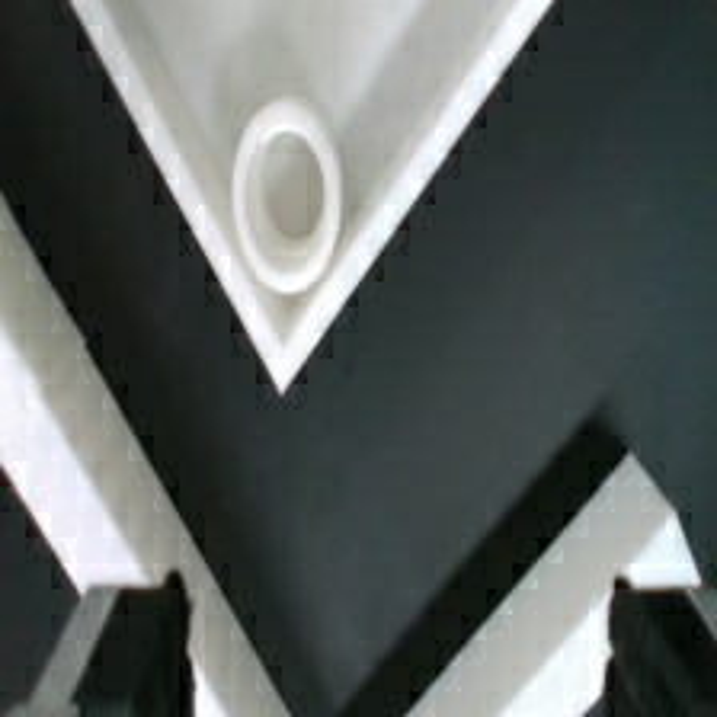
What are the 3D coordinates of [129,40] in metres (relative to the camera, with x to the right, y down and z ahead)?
(-0.073, -0.055, 0.158)

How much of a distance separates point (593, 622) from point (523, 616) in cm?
2.7

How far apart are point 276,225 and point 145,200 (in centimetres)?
4.6

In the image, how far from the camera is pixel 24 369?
0.16 metres

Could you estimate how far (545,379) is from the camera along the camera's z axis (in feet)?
0.65

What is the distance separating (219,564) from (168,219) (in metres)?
0.08

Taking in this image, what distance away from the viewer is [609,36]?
6.99 inches

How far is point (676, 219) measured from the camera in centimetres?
19.0

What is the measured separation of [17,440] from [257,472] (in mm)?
79

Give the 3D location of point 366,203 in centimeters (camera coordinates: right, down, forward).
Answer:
(0.1, -3.0, 18.2)

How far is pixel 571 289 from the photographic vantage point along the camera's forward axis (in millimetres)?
192

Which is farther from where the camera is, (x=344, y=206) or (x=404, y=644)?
(x=404, y=644)

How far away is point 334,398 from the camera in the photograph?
7.66 inches

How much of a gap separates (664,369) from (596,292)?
0.03 m

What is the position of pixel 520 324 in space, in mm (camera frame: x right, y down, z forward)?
(60, -6, 193)

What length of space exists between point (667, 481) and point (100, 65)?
231 mm

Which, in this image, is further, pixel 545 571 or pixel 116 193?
pixel 545 571

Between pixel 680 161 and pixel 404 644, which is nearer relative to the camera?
pixel 680 161

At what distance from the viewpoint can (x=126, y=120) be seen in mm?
175

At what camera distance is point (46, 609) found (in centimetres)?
20.3

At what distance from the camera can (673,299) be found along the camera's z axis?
19.5cm
